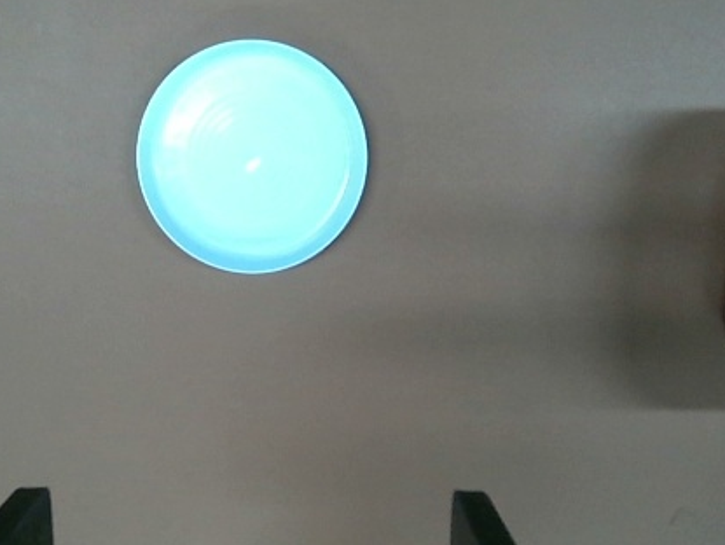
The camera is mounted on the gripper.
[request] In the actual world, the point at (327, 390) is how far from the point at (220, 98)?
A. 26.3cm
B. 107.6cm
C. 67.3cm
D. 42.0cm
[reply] A.
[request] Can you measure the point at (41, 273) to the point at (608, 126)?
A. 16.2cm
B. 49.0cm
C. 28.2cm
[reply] B.
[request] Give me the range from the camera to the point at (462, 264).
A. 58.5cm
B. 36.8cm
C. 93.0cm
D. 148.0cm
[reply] A.
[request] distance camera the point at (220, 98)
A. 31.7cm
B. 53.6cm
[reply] B.
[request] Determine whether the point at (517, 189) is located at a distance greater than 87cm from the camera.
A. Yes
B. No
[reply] B.
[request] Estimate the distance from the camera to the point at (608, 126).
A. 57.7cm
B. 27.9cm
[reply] A.
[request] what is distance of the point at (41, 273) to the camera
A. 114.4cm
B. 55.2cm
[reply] B.
